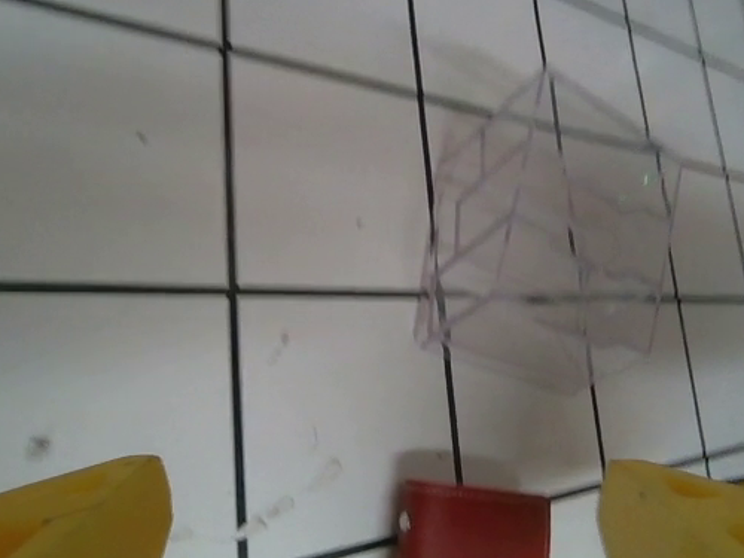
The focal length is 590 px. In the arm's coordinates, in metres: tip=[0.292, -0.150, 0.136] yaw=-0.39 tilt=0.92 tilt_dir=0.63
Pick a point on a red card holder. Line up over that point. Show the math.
Red card holder: at (473, 549)
Spot straight below the gripper: (166, 461)
Error right in the image: about 0.116 m
Error up in the image: about -0.035 m
Image right, in the arm's axes = (cos(yaw), sin(yaw)) = (cos(-0.39), sin(-0.39)) = (0.925, -0.380)
Image up, in the arm's axes = (-sin(yaw), cos(yaw)) = (0.380, 0.925)
Move = error right * image right + error up * image up = 0.116 * (0.925, -0.380) + (-0.035) * (0.380, 0.925) = (0.094, -0.076) m
Goal = tip + move = (0.292, -0.150) + (0.094, -0.076) = (0.386, -0.226) m
Length of the move = sqrt(0.094^2 + (-0.076)^2) = 0.121 m
Already lined up (within 0.02 m)? 0.121 >= 0.02, so no
